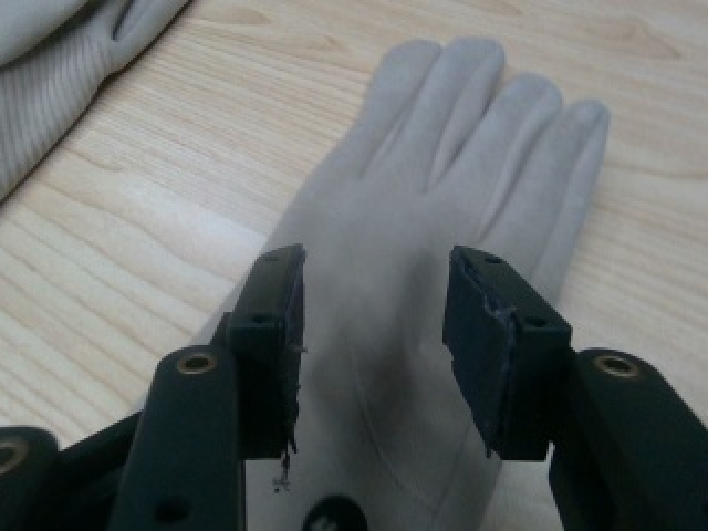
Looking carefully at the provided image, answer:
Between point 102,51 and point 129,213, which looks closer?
point 129,213

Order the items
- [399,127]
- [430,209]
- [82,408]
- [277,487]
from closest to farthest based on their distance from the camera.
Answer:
[277,487] < [82,408] < [430,209] < [399,127]

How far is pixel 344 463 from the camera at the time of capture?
0.11 metres

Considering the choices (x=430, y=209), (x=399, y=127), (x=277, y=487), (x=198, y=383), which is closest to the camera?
(x=198, y=383)

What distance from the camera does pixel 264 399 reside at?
0.07m

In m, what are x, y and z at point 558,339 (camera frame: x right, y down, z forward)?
(0.030, 0.011, 0.072)

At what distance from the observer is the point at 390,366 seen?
0.385 feet

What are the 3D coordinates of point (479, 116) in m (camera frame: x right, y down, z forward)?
(0.045, -0.055, 0.178)

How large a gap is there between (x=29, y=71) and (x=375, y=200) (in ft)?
0.44

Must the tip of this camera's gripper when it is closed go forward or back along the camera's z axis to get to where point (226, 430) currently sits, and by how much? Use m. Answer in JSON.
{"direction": "back", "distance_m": 0.057}

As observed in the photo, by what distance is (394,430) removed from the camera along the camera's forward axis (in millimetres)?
110

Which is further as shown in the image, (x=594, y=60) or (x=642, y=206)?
(x=594, y=60)

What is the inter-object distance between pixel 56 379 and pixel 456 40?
18.7 centimetres

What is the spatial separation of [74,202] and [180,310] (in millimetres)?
57

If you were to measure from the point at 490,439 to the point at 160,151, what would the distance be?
14.5 centimetres

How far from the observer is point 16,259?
0.14 meters

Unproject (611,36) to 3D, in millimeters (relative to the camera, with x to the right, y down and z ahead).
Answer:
(110, -98, 210)

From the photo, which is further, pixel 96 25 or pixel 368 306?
pixel 96 25

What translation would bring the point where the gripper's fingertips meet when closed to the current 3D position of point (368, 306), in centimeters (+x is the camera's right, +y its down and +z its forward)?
(0.1, 0.4, 1.5)

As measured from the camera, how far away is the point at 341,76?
191 millimetres

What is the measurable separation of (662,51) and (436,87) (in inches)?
4.13

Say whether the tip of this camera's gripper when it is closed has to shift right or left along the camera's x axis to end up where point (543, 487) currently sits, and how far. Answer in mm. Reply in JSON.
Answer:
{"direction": "right", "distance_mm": 44}

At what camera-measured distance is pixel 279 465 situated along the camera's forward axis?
0.10 metres

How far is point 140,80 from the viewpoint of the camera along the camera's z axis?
184 millimetres

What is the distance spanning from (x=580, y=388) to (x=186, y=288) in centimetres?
11.2

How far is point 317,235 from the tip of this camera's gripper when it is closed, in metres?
0.04

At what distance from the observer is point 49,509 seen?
52 mm
